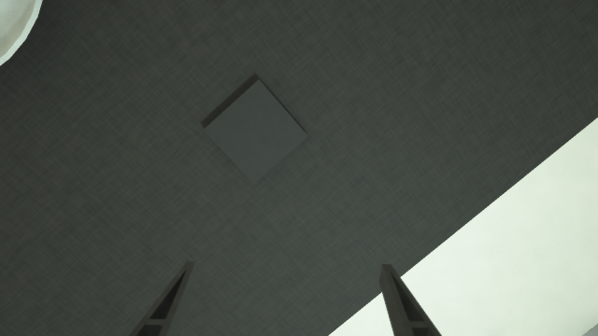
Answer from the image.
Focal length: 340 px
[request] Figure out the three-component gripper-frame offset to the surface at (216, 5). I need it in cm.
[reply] 5.0 cm left, 6.9 cm up and 17.4 cm forward.
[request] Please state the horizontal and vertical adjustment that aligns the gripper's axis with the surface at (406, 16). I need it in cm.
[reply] 8.2 cm right and 6.1 cm up.
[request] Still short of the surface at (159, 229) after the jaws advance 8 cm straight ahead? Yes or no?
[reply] Yes.
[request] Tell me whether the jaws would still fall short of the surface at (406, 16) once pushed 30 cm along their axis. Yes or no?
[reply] No.
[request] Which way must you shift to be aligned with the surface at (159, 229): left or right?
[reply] Left.
